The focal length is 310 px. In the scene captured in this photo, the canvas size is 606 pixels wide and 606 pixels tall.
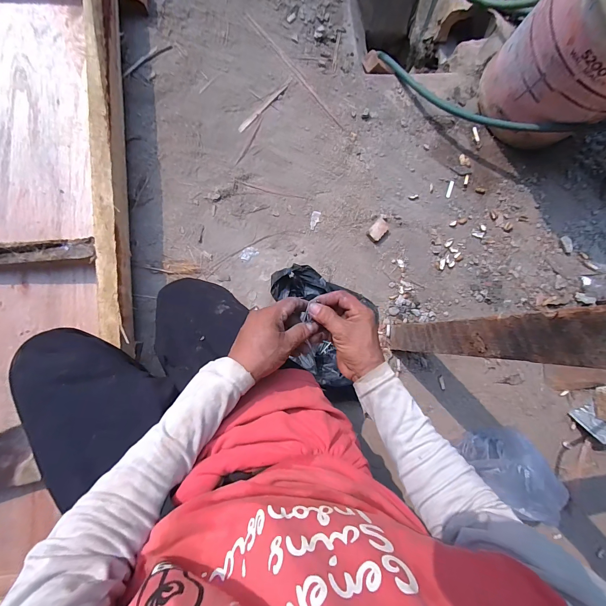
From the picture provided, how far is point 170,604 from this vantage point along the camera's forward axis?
0.641 feet

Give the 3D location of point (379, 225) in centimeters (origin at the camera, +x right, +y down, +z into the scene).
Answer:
(18.1, -18.2, 72.7)

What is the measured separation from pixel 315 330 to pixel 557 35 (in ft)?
2.242

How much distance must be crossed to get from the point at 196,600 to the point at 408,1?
1300 mm

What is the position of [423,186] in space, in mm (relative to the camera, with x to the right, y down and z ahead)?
(298, -287, 765)

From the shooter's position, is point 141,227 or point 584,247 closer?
point 141,227

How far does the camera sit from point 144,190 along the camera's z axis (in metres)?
0.676

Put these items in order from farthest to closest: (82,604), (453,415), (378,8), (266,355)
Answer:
1. (378,8)
2. (453,415)
3. (266,355)
4. (82,604)

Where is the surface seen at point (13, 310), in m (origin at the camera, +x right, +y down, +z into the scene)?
(-0.556, 0.015, 0.594)

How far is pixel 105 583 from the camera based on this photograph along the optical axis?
0.847 feet

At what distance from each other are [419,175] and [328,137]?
24.3 centimetres

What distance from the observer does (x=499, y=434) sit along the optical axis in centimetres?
65.9

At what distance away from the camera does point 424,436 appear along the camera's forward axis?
0.388 metres

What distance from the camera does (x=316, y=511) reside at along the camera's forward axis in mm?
266

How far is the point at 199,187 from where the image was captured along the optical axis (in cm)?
69.9

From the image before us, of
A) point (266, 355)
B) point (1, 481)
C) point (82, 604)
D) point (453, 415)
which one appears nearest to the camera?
point (82, 604)

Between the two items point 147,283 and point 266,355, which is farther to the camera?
point 147,283

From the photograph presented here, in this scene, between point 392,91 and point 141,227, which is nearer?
point 141,227

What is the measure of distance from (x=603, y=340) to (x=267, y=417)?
35.1 cm

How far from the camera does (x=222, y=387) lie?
14.24 inches

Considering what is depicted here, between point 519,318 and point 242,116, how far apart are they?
69.9 cm

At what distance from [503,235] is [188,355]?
777 millimetres

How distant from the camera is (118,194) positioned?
0.601m
